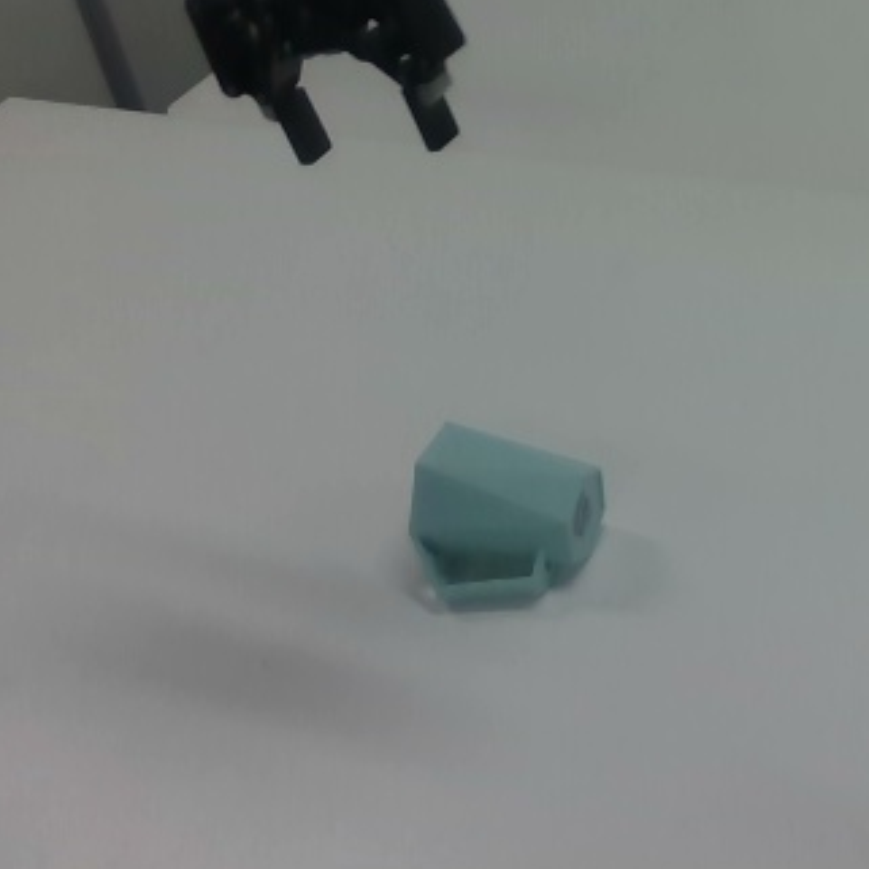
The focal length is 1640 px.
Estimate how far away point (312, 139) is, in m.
0.875
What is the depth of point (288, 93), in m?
0.863
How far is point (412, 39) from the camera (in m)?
0.782
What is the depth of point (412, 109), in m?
0.811
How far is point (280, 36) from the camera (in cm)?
82.6
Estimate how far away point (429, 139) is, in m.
0.818
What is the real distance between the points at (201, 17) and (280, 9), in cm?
5.7
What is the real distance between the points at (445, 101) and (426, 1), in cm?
5.5
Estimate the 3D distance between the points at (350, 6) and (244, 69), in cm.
10.1
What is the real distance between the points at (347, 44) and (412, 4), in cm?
4.4
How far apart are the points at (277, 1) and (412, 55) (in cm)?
8.0
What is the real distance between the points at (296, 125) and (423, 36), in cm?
12.2
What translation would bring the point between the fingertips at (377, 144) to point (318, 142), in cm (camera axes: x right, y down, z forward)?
-3.6, -0.3, 2.3
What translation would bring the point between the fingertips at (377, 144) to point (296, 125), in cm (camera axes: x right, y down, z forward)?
-4.5, -1.1, 1.1
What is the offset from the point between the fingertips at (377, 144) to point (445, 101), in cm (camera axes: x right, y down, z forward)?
4.0, -1.8, -3.8
